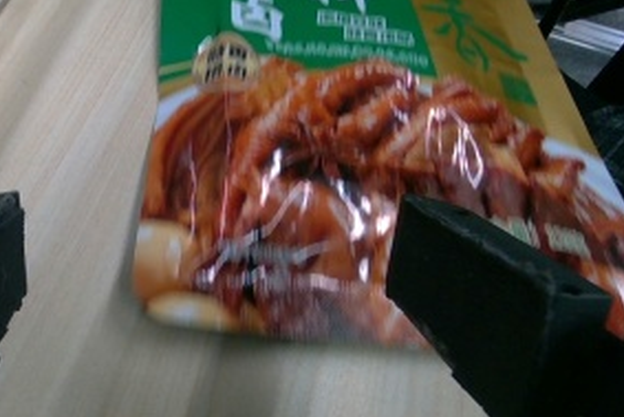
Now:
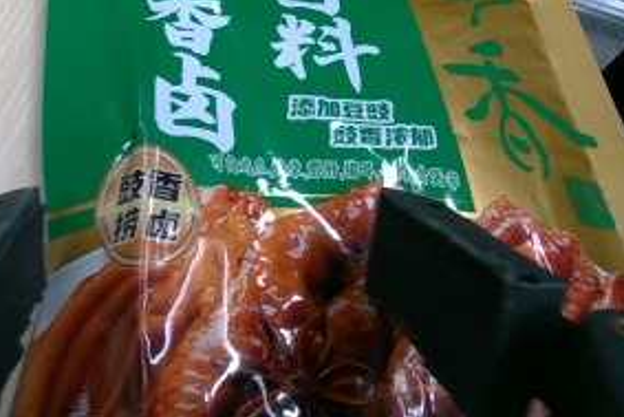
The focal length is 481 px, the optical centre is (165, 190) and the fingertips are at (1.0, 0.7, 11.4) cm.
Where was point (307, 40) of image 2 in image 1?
out of view
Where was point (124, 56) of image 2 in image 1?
out of view
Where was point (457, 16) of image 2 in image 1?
out of view
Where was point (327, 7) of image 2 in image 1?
out of view
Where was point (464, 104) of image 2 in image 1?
[432, 26]
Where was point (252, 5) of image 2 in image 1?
out of view
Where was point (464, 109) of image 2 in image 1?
[432, 28]
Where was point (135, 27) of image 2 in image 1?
out of view
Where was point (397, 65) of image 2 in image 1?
[390, 2]
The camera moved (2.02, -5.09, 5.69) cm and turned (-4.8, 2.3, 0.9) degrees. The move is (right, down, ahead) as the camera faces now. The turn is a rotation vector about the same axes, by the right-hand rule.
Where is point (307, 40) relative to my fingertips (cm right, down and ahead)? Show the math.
In image 1: out of view, so can't triangulate
Depth ≈ 12.6 cm
Right of the camera = (x - centre x) × depth / focal length = (307 - 165) × 12.6 / 481 = 3.7 cm
Down from the camera = (y - centre y) × depth / focal length = (40 - 190) × 12.6 / 481 = -3.9 cm
From the fingertips = (right, down, depth) - fingertips = (3.7, -3.9, 12.6) - (1.0, 0.7, 11.4) = (2.7, -4.6, 1.2) cm
If I closed now, would that point be between the fingertips? no
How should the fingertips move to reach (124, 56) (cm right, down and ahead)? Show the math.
In image 1: out of view, so can't triangulate
Depth ≈ 11.9 cm
Right of the camera = (x - centre x) × depth / focal length = (124 - 165) × 11.9 / 481 = -1.0 cm
Down from the camera = (y - centre y) × depth / focal length = (56 - 190) × 11.9 / 481 = -3.3 cm
From the fingertips = (right, down, depth) - fingertips = (-1.0, -3.3, 11.9) - (1.0, 0.7, 11.4) = (-2.0, -4.0, 0.5) cm
If I closed now, would that point be between the fingertips? no
